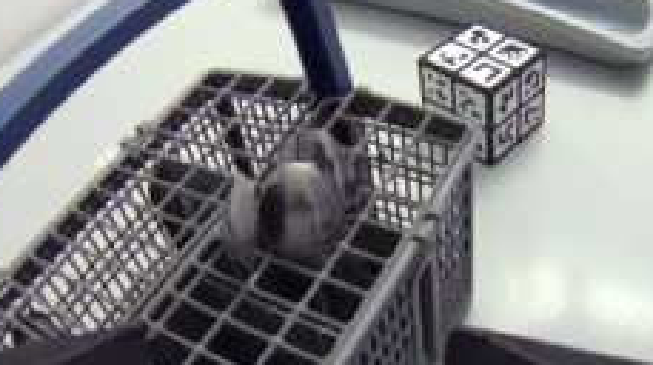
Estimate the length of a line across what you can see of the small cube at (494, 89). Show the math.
True size ≈ 8.3 cm
Endpoints: (445, 40), (534, 129)
Apparent size = √((534 − 445)² + (129 − 40)²) = 126 px
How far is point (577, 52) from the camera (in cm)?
46.4
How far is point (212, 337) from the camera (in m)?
0.208
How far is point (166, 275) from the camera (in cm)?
23.1
